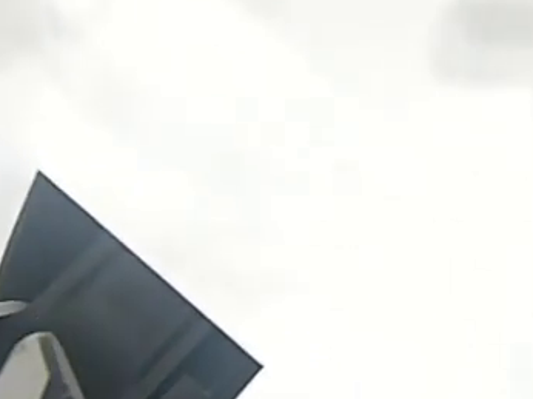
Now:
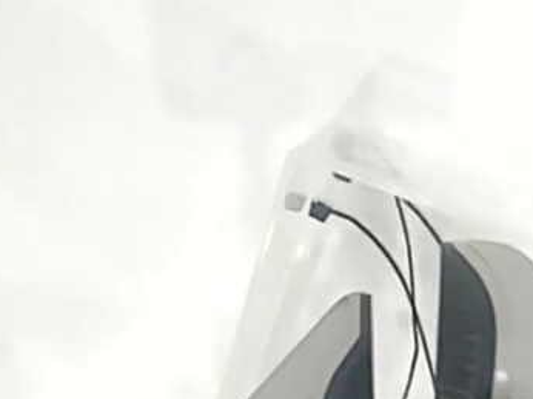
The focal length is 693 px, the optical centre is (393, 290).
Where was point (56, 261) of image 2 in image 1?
[346, 121]
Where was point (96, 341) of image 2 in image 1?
[374, 187]
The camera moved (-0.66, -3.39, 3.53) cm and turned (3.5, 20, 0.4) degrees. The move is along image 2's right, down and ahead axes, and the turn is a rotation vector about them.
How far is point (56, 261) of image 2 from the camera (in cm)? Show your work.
Match in image 1: (346, 121)
Lens distortion: small
With the camera's turn undone = (346, 121) rotated by (-3.5, -20, -0.4) degrees = (87, 154)
Disparity in y = 154 - 261 = -107 px
Pixels from centre = 154 - 290 = -136 px
Depth = (focal length * move down - pixels from centre * move ahead) / disparity = (693 * (-3.39) - (-136) * 3.53) / (-107) = (-2349.27 - (-480.08)) / (-107) = -1869.19 / (-107) = 17.5 cm
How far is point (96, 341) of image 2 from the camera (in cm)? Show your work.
Match in image 1: (374, 187)
Lens distortion: small
With the camera's turn undone = (374, 187) rotated by (-3.5, -20, -0.4) degrees = (119, 225)
Disparity in y = 225 - 341 = -116 px
Pixels from centre = 225 - 290 = -65 px
Depth = (focal length * move down - pixels from centre * move ahead) / disparity = (693 * (-3.39) - (-65) * 3.53) / (-116) = (-2349.27 - (-229.45)) / (-116) = -2119.82 / (-116) = 18.3 cm
